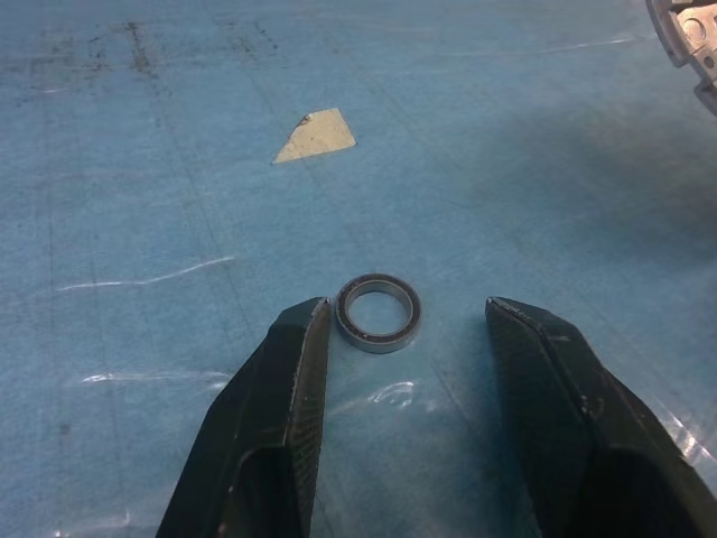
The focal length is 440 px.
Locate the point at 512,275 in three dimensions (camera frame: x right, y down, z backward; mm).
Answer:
(43, 1, -123)

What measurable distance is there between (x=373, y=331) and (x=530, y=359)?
38 millimetres

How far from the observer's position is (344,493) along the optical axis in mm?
88

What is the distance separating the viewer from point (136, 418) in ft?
0.315

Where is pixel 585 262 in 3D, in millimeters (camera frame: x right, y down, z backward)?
(65, -3, -126)

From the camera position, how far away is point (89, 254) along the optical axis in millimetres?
122

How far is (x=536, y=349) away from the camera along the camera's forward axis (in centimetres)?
8.2

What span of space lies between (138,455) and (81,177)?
94mm

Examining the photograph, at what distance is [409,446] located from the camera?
0.094 metres

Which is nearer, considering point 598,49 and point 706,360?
point 706,360

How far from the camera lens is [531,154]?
15.9 centimetres

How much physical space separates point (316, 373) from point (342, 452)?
17mm

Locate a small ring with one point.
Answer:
(380, 313)

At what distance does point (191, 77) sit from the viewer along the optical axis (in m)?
0.182

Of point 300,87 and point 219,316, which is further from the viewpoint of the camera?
point 300,87

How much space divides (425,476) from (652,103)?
0.189 metres

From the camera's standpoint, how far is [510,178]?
0.149 metres

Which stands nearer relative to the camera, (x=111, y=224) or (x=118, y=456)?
(x=118, y=456)
